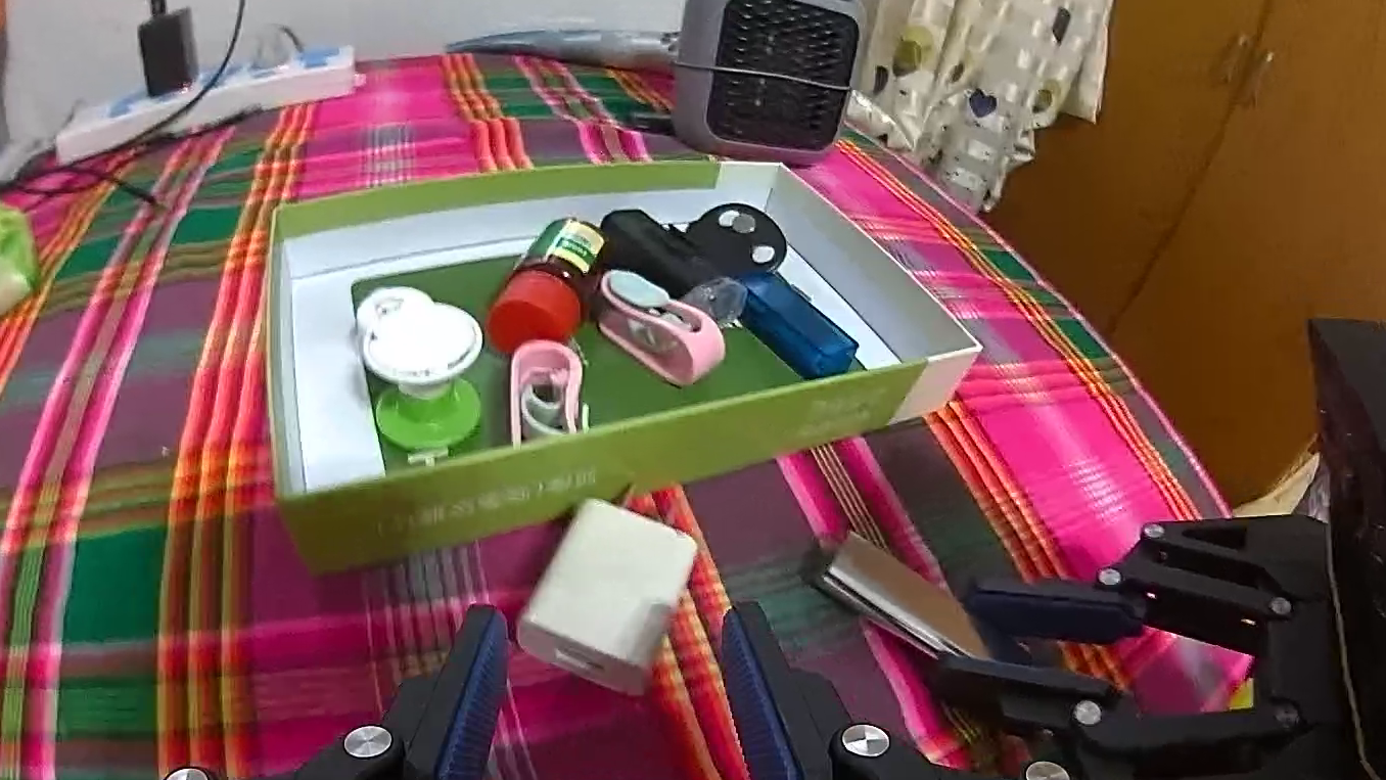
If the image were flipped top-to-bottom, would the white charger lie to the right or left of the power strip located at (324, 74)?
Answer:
Right
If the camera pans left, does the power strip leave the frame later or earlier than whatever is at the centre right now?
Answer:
Later
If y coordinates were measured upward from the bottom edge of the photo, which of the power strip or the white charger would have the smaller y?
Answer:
The white charger
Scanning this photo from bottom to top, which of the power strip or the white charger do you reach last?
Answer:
The power strip
